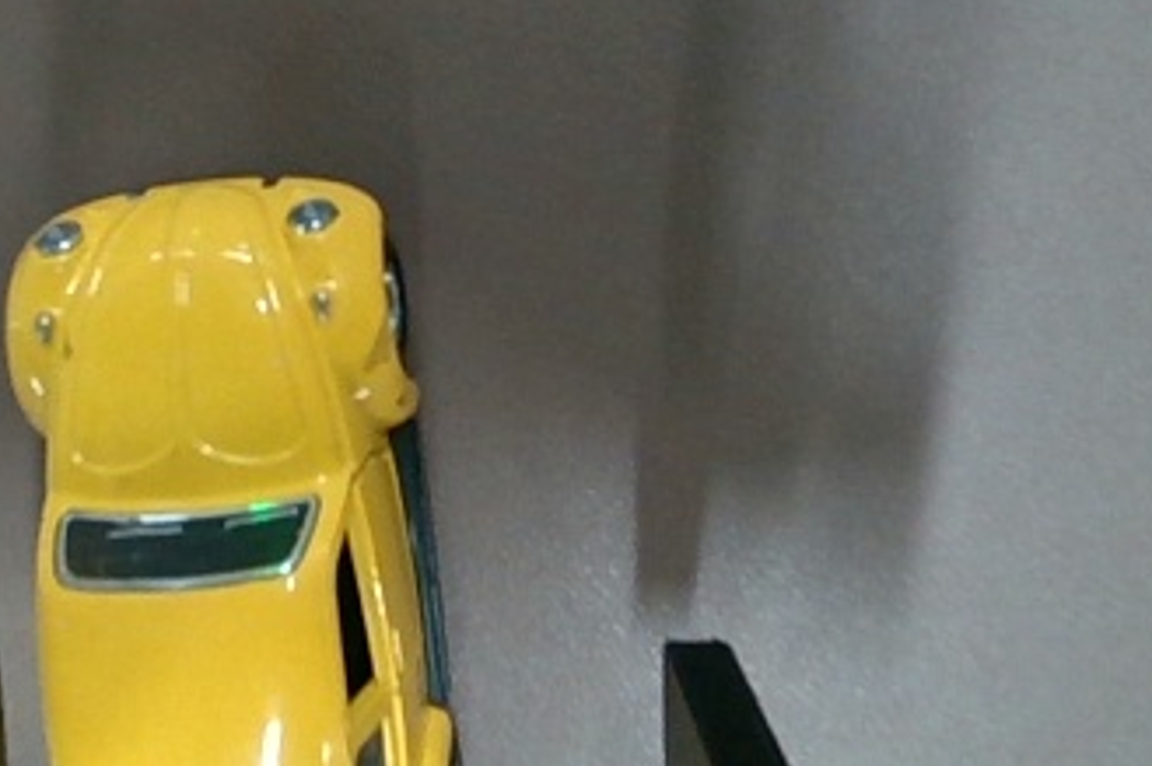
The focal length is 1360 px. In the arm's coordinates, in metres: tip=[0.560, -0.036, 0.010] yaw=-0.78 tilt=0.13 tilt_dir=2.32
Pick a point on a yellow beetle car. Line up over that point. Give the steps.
Yellow beetle car: pixel (257, 760)
Going straight down, the gripper lands at: (335, 680)
Error right in the image ~ -0.004 m
Error up in the image ~ 0.004 m
Image right, in the arm's axes = (cos(yaw), sin(yaw)) = (cos(-0.78), sin(-0.78)) = (0.711, -0.703)
Image up, in the arm's axes = (-sin(yaw), cos(yaw)) = (0.703, 0.711)
Move = error right * image right + error up * image up = -0.004 * (0.711, -0.703) + 0.004 * (0.703, 0.711) = (0.000, 0.006) m
Goal = tip + move = (0.560, -0.036) + (0.000, 0.006) = (0.560, -0.030) m
Distance to move = sqrt(0.000**2 + 0.006**2) = 0.006 m
Already lined up (within 0.02 m)? 0.006 < 0.02, so yes
